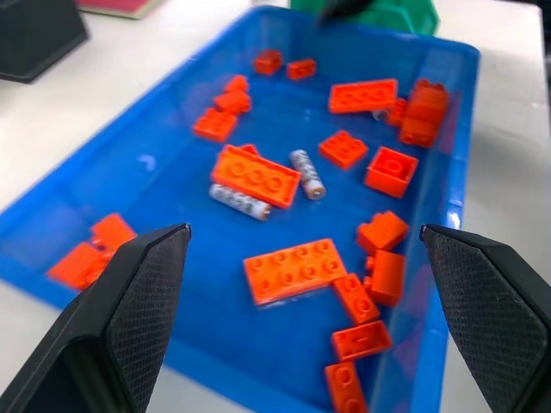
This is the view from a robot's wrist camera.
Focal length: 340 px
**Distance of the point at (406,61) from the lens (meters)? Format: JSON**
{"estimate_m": 0.342}

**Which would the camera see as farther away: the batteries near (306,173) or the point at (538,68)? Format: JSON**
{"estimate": "point at (538,68)"}

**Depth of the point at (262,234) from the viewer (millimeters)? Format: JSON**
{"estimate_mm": 249}

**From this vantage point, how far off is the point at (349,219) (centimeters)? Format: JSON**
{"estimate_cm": 25.7}

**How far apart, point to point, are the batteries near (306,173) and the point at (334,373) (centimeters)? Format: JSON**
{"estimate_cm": 14.7}

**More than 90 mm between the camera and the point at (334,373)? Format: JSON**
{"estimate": true}

